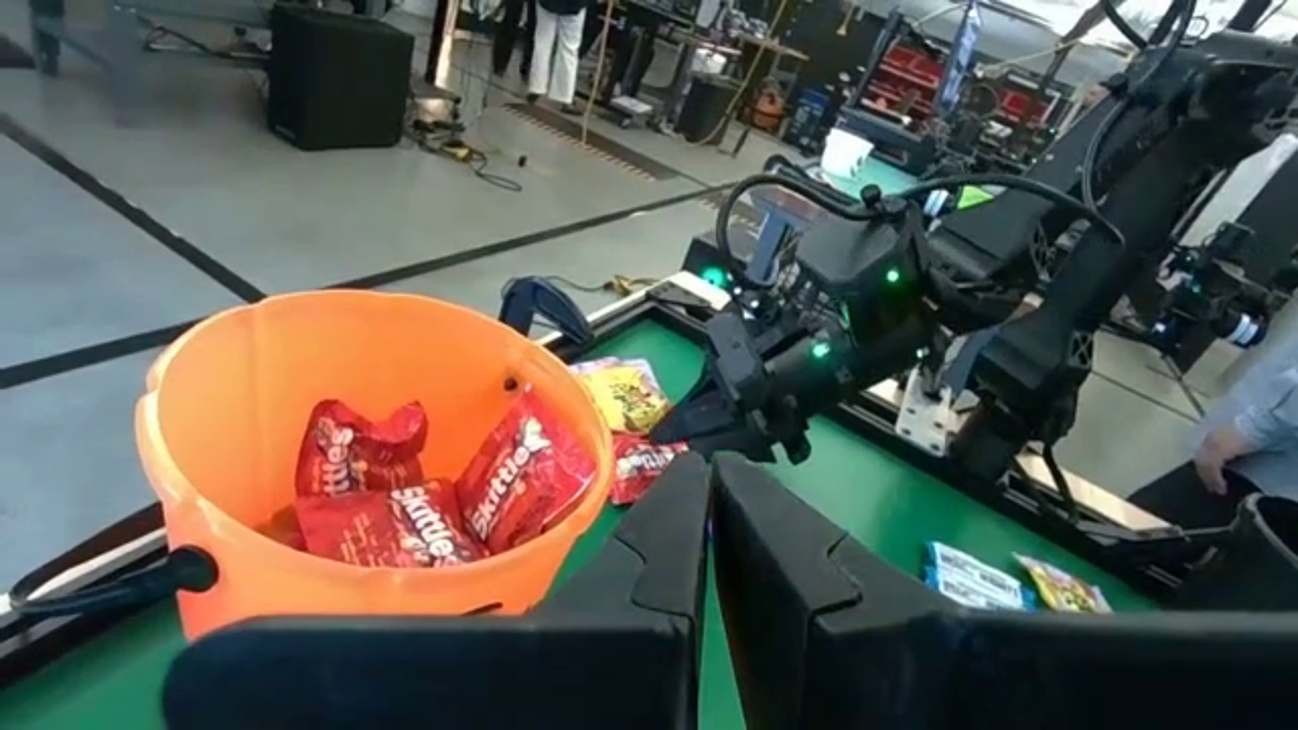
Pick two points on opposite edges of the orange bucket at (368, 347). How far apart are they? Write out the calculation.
Actual size ~ 16.4 cm
Opposite edges: (148, 475), (606, 435)
Size in pixels = sqrt((606 - 148)**2 + (475 - 435)**2) = 460 px
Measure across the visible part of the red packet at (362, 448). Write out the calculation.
Actual size ~ 5.9 cm
Opposite edges: (301, 448), (422, 448)
Size in pixels = 422 - 301 = 121 px
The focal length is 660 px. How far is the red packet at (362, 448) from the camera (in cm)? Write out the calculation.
Depth = focal length * actual size / size in pixels = 660 * 5.9 / 121 = 32.2 cm
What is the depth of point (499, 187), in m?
3.51
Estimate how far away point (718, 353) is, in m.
0.42
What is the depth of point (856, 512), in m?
0.55
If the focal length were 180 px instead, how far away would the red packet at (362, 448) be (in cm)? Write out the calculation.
Depth = focal length * actual size / size in pixels = 180 * 5.9 / 121 = 8.8 cm
